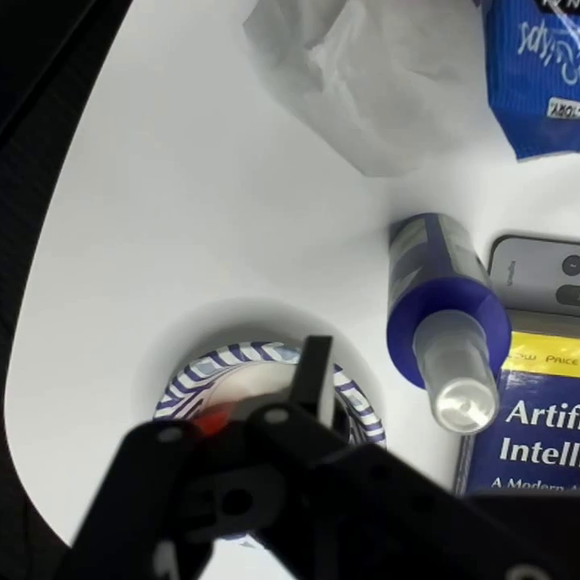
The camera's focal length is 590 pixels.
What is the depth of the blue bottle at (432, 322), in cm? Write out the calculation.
Real size: about 4.8 cm
Opposite edges: (388, 321), (510, 325)
Apparent size = sqrt((510 - 388)^2 + (325 - 321)^2) = 122 px
Distance = focal length * real size / apparent size = 590 * 4.8 / 122 = 23.2 cm
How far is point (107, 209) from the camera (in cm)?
36.6
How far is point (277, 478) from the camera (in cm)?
10.7
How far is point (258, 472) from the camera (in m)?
0.111
